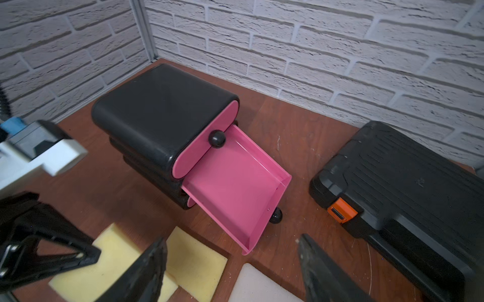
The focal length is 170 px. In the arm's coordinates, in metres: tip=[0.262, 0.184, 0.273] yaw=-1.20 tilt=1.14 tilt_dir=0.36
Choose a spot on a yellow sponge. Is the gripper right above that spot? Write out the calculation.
Yellow sponge: at (195, 264)
Where the gripper would land: (230, 279)
Gap right in the image ≈ -0.061 m
Gap up in the image ≈ 0.017 m
Image right, in the arm's axes = (cos(yaw), sin(yaw)) = (cos(-1.20), sin(-1.20)) = (0.362, -0.932)
Image up, in the arm's axes = (-sin(yaw), cos(yaw)) = (0.932, 0.362)
Move = gap right × image right + gap up × image up = -0.061 × (0.362, -0.932) + 0.017 × (0.932, 0.362) = (-0.006, 0.063) m
New position = tip + move = (0.262, 0.184) + (-0.006, 0.063) = (0.256, 0.247) m
Length of the move = √((-0.006)² + 0.063²) = 0.063 m
Lined up (within 0.02 m)? 0.063 ≥ 0.02, so no
